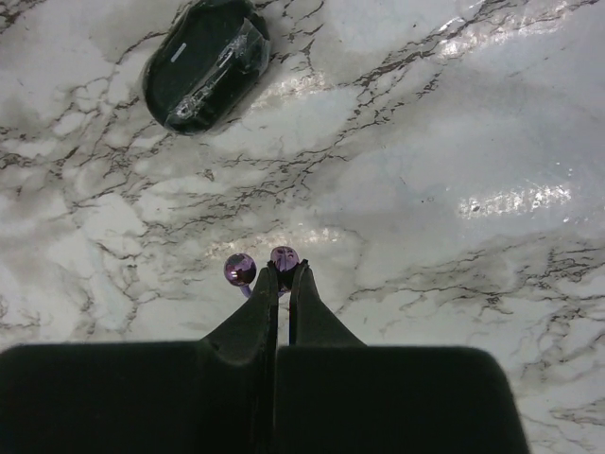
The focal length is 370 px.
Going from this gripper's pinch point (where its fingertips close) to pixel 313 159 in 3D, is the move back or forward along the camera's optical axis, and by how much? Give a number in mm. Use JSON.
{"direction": "forward", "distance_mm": 32}

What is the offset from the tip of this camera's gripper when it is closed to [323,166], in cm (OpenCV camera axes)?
(1.5, -5.0, 3.2)

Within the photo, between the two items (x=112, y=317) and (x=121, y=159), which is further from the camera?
(x=112, y=317)

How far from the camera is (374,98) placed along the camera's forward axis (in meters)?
0.165

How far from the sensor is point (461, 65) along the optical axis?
153 millimetres

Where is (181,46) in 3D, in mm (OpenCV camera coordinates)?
(-51, -75, 152)

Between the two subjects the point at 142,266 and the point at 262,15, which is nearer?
the point at 262,15

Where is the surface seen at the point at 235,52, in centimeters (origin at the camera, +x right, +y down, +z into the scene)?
(-2.8, -7.1, 14.8)

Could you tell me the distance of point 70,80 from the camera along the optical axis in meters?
0.196

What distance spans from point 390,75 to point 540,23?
0.058m

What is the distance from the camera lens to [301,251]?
200 millimetres

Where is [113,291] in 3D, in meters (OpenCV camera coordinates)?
(-0.125, 0.041, 0.241)

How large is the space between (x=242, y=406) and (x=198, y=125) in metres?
0.140

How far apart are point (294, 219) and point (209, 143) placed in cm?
5.9

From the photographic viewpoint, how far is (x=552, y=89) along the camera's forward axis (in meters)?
0.149

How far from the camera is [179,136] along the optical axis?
19.3cm

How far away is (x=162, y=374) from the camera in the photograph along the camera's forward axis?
3.2 cm

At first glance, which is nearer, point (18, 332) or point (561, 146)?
point (561, 146)

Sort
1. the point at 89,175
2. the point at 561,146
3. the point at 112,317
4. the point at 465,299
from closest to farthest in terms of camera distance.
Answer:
the point at 561,146 < the point at 465,299 < the point at 89,175 < the point at 112,317

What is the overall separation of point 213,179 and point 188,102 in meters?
0.047

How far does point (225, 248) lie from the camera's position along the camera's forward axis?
21.0 cm

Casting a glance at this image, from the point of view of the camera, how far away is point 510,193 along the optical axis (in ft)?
0.545

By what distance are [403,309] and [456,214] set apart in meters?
0.059

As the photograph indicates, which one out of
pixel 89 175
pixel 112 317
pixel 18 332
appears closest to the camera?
pixel 89 175

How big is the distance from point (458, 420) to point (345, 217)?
0.524 ft

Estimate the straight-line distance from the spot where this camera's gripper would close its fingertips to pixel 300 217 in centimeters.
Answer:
5.1

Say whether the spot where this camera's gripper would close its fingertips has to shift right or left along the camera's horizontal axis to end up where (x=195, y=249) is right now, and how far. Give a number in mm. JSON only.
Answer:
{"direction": "left", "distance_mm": 58}
